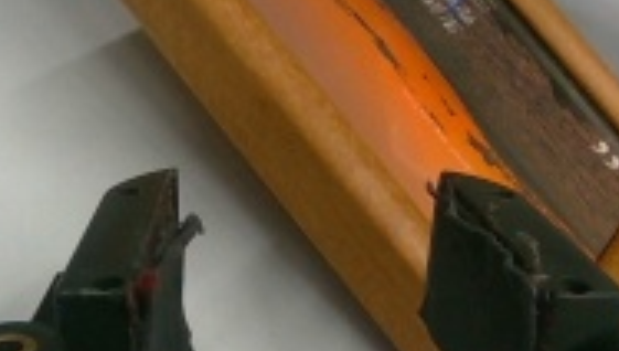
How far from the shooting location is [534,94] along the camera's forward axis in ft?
0.680

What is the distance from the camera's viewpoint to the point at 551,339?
2.98 inches

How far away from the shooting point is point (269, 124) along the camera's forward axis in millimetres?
154

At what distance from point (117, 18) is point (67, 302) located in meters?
0.160

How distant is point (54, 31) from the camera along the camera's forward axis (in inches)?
8.01

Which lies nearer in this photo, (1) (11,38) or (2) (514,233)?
(2) (514,233)

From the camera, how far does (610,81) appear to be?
22.3cm

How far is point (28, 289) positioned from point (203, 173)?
5.6 cm

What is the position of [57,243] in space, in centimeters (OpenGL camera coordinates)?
(-5.8, -1.6, -16.1)

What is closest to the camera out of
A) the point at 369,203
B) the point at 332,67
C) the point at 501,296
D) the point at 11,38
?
the point at 501,296

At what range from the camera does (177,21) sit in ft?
0.512

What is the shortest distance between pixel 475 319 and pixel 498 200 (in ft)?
0.052

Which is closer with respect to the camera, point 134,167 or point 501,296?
point 501,296

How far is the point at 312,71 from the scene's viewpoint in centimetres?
16.6

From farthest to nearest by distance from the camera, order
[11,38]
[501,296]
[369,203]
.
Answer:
[11,38], [369,203], [501,296]

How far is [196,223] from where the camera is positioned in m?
0.174

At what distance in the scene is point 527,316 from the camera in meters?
0.077

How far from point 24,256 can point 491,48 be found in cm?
13.6

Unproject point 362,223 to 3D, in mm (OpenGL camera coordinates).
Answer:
(11, -10, -151)

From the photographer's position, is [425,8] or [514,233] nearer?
[514,233]

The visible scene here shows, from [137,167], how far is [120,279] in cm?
11.2

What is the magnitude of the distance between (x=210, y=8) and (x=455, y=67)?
0.239 feet

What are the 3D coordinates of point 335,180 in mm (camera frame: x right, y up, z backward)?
(5, -1, -150)
